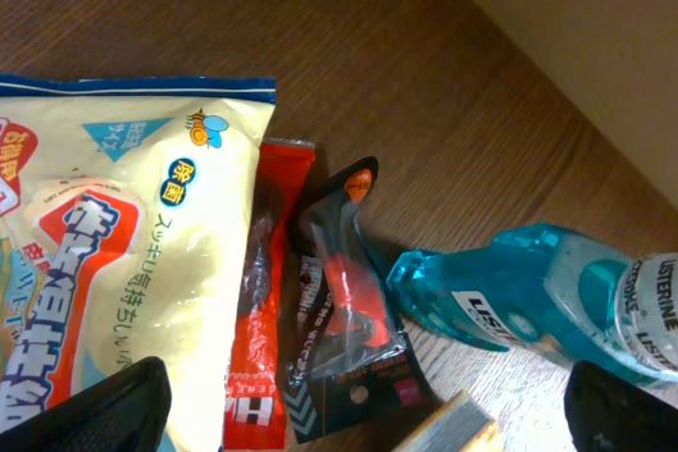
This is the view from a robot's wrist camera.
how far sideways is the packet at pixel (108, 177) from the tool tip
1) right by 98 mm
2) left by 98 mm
2

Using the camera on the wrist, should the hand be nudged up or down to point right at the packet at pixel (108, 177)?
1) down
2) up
2

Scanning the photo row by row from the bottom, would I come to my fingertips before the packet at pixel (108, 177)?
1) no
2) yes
2

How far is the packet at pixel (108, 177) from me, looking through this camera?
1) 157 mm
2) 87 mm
1

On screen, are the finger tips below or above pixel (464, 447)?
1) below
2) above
2

